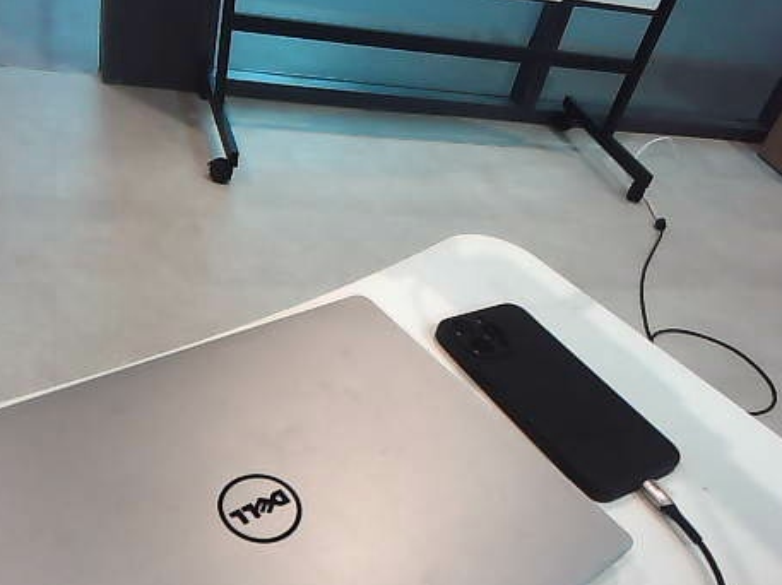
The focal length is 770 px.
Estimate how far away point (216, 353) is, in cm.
44.5
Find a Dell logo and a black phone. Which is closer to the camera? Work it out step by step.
Dell logo: pixel (257, 503), depth: about 37.2 cm
Black phone: pixel (608, 449), depth: about 47.0 cm
Depths: 37.2 < 47.0
Closer to the camera: Dell logo
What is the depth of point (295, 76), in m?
2.41
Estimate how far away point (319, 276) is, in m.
1.73
